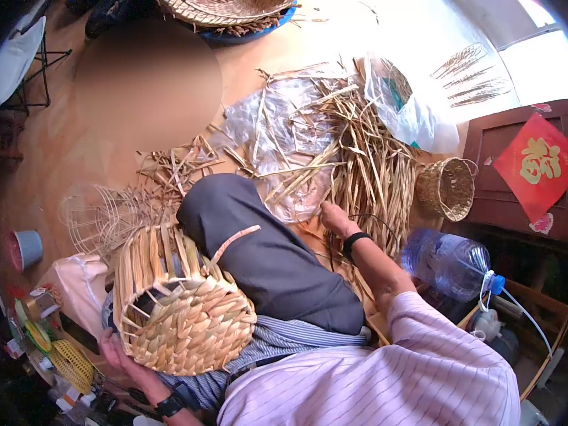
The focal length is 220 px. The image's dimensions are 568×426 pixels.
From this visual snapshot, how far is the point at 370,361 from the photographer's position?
0.219 meters

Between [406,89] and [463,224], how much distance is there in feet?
2.274

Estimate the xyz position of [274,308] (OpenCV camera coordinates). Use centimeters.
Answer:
(-1.5, 15.6, 33.2)

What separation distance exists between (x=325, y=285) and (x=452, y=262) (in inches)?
20.95

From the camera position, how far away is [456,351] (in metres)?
0.141

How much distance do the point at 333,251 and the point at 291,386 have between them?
0.584 m

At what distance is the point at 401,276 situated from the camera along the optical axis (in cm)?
35.7

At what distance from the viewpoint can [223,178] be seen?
0.351 metres

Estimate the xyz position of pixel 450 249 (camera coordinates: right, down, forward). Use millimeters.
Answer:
(579, 122, 587)

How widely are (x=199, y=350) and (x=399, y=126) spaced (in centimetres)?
87.6

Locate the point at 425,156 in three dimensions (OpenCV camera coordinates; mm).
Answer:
(652, -264, 831)

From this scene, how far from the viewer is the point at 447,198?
83.4cm

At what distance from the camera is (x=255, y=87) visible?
719mm

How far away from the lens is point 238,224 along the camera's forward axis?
12.70 inches

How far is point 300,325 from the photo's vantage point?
13.13 inches

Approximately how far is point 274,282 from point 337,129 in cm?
62.6

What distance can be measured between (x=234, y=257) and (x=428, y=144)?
0.863 meters

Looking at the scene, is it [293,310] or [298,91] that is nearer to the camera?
[293,310]

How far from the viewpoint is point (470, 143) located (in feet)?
2.736
